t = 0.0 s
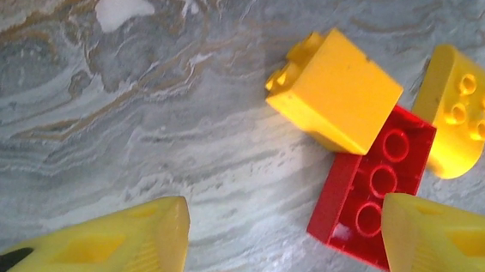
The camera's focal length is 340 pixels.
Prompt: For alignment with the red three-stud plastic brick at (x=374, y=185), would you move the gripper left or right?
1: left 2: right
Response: 2

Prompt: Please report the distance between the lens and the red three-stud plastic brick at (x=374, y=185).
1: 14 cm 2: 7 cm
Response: 1

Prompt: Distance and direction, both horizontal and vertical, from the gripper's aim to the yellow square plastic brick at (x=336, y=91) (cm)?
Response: 2 cm to the right, then 2 cm up

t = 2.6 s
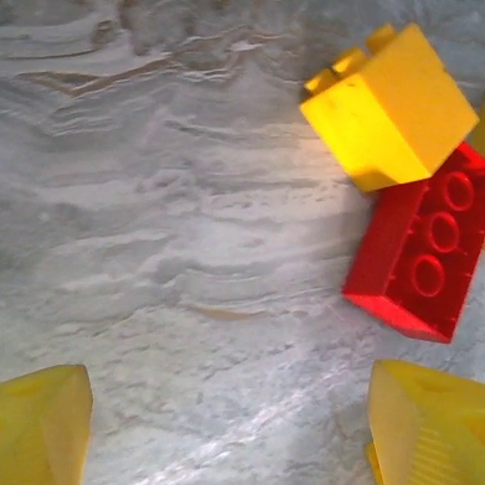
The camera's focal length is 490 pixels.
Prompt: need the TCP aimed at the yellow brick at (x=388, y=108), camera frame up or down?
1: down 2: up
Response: 2

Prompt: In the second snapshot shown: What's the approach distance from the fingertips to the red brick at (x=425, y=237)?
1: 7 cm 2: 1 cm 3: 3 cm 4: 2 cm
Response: 1

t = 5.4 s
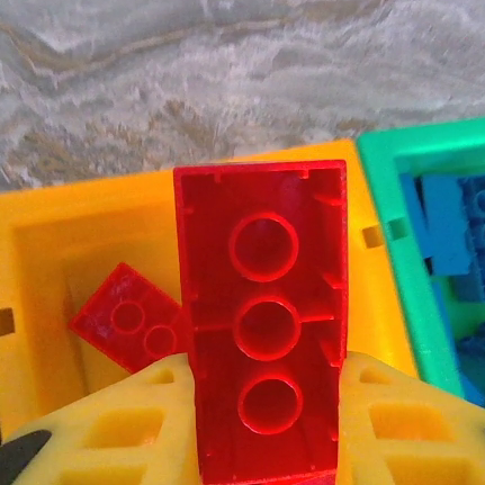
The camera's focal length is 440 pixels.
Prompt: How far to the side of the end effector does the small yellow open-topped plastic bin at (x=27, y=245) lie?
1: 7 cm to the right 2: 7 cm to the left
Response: 2

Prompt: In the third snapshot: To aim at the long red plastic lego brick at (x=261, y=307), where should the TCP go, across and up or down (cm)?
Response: 0 cm to the left, then 2 cm up

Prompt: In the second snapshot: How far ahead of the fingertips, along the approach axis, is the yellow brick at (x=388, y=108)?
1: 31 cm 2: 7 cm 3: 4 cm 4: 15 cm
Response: 2

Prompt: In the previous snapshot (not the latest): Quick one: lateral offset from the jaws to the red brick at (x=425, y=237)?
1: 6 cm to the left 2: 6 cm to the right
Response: 2

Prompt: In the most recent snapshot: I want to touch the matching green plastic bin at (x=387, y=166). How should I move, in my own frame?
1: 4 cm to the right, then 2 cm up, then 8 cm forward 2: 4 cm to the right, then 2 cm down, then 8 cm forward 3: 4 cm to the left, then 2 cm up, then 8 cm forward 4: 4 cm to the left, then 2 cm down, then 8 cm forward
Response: 1

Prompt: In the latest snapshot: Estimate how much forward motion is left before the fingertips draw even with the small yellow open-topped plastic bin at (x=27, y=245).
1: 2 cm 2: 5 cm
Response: 2

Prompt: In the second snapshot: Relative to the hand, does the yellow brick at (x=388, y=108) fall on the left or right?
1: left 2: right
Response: 2

